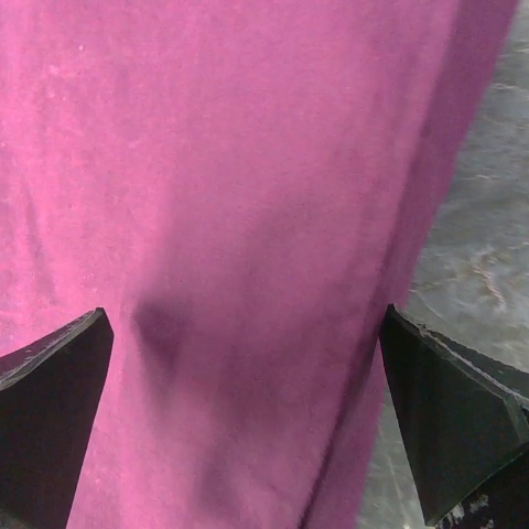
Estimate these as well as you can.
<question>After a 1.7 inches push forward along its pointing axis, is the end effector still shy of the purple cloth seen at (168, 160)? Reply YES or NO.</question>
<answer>YES</answer>
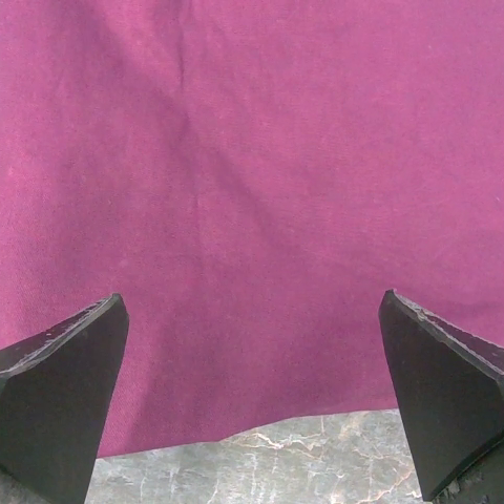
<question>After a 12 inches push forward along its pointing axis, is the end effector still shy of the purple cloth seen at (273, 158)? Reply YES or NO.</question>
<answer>NO</answer>
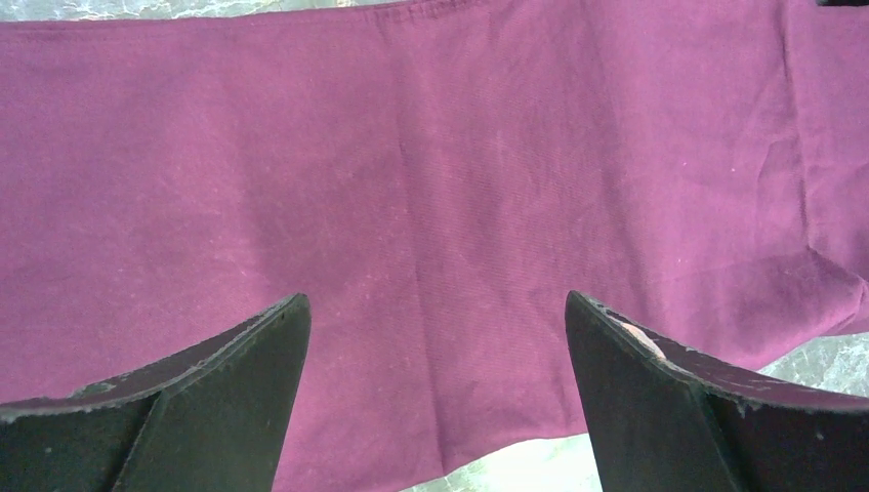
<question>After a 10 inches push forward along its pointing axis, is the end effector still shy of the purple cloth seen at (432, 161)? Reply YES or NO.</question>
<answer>NO</answer>
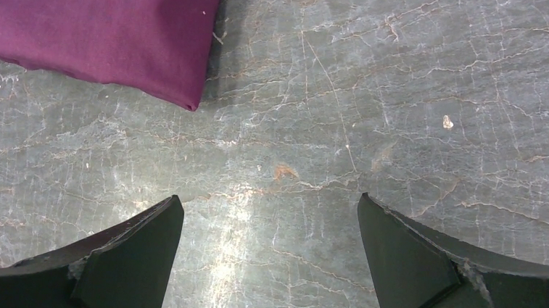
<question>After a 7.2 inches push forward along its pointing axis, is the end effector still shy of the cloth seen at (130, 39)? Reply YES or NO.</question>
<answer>NO</answer>
